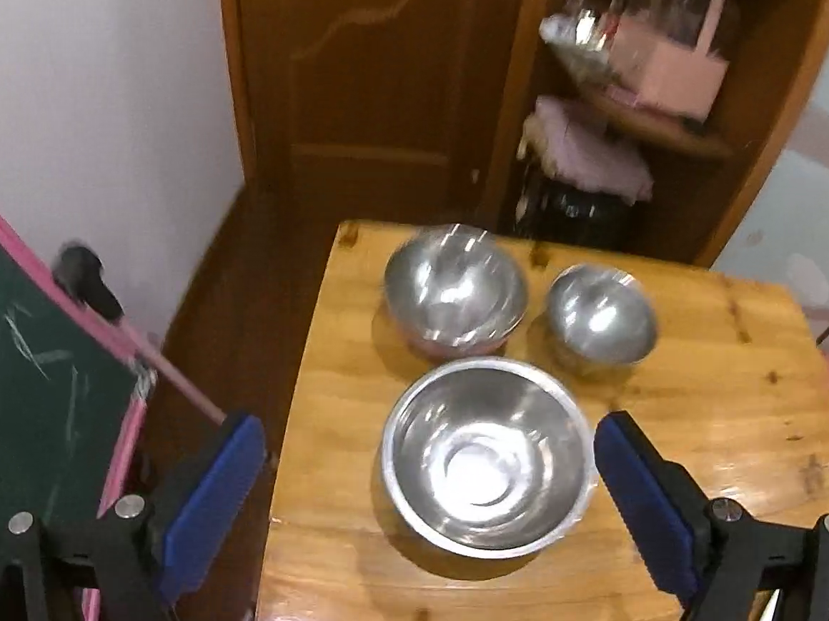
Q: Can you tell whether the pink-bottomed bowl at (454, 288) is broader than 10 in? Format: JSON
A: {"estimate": false}
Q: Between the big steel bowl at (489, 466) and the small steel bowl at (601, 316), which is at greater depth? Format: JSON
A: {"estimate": "small steel bowl"}
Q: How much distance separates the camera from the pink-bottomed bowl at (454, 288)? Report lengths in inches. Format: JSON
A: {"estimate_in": 15.4}
